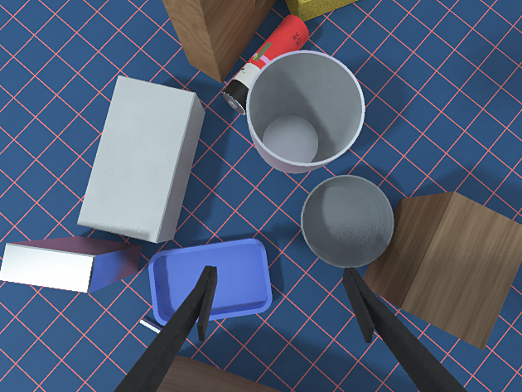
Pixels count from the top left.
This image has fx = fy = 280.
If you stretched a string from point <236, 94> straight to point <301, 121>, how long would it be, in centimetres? 4.9
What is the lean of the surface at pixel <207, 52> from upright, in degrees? 0
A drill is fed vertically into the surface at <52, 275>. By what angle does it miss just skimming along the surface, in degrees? 90
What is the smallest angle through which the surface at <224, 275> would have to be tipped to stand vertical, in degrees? 90
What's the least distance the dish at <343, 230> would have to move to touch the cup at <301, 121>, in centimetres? 1.0
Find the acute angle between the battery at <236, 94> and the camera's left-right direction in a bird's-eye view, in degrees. 51
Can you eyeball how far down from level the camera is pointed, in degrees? 85
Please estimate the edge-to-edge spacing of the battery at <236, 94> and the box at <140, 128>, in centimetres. 1.6
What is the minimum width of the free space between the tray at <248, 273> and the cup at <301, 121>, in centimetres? 4.7
